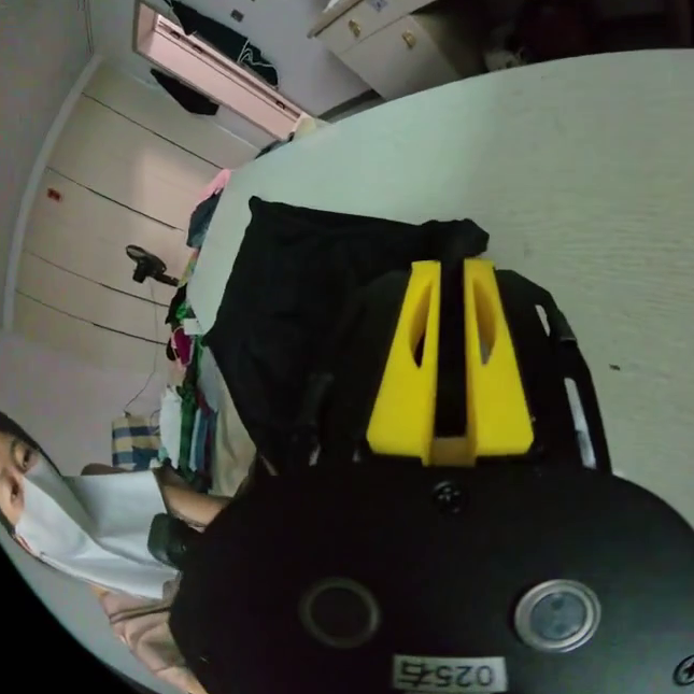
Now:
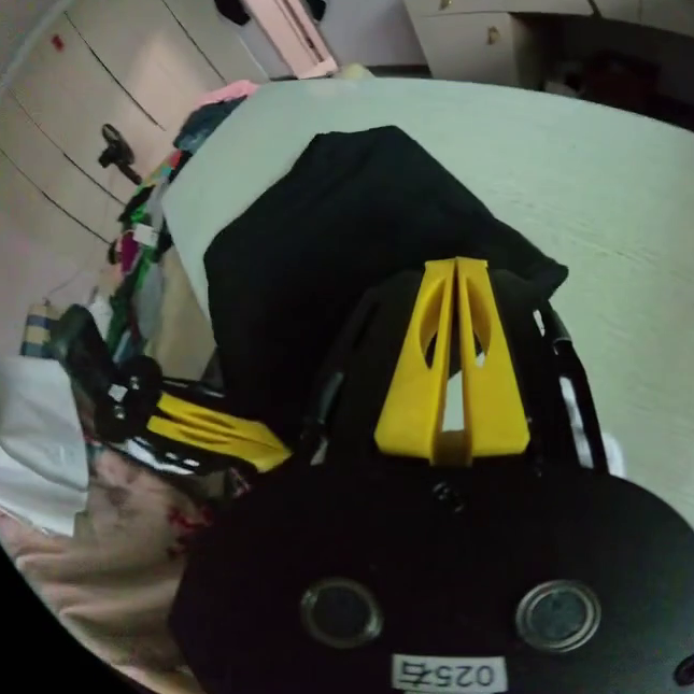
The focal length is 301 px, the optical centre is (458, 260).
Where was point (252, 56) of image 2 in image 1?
[236, 136]
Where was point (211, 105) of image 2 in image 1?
[205, 201]
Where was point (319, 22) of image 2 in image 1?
[276, 86]
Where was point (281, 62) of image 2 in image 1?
[263, 132]
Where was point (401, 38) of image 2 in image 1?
[352, 70]
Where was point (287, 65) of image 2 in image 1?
[269, 132]
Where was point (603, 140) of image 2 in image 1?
[417, 127]
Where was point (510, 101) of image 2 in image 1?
[360, 126]
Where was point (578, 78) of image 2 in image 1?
[515, 38]
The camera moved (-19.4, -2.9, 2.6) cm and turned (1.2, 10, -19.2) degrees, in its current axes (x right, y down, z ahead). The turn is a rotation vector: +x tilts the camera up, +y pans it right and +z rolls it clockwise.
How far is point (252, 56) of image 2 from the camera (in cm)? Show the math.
Same point in image 1: (236, 136)
Lens distortion: too large to triangulate
Depth ≈ 233.0 cm
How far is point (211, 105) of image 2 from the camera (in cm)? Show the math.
Same point in image 1: (205, 201)
Lens distortion: too large to triangulate
Depth ≈ 84.7 cm
